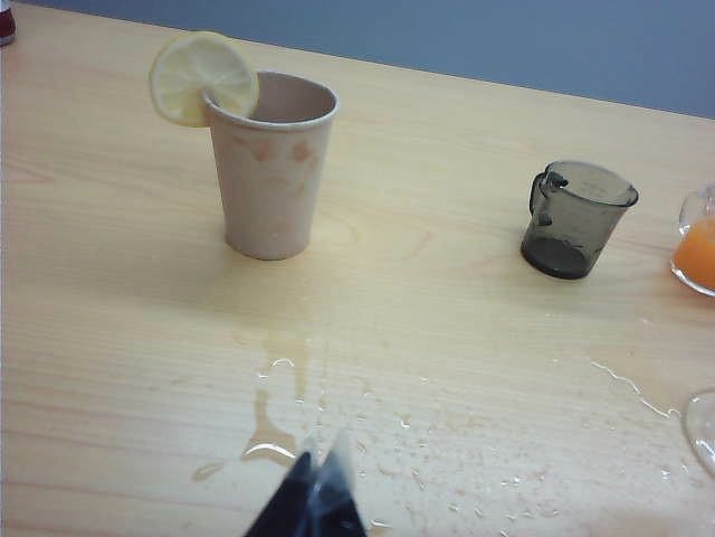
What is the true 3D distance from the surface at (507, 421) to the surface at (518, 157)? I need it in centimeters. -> 31.3
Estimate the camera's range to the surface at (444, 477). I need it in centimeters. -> 21.9
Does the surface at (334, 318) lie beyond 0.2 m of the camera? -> Yes
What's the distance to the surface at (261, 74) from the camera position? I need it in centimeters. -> 29.7
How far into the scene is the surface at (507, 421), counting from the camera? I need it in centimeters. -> 24.7
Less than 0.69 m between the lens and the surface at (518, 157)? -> Yes
